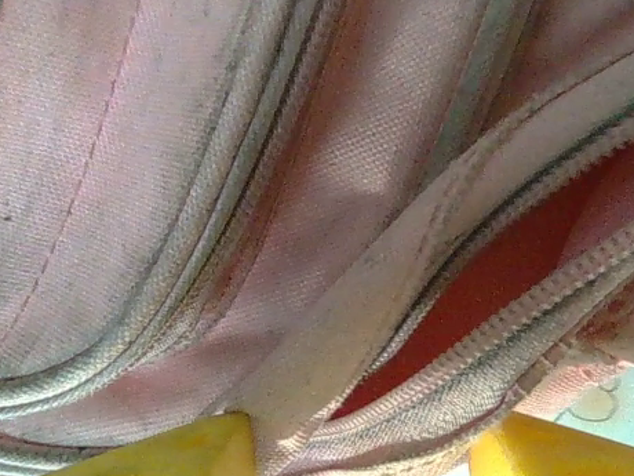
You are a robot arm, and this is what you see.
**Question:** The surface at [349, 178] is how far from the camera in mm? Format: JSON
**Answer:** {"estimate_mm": 94}

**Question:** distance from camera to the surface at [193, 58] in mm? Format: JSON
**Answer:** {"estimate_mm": 92}

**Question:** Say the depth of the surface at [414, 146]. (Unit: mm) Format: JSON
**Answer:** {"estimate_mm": 89}

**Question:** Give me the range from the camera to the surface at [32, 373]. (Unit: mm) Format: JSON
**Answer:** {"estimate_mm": 113}

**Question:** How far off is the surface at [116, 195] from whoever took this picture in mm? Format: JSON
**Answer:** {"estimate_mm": 101}

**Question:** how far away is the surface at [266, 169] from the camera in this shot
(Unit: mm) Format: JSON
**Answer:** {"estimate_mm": 97}

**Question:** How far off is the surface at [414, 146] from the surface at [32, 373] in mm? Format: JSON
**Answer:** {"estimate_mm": 88}

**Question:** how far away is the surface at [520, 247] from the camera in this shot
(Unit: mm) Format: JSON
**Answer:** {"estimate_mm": 84}

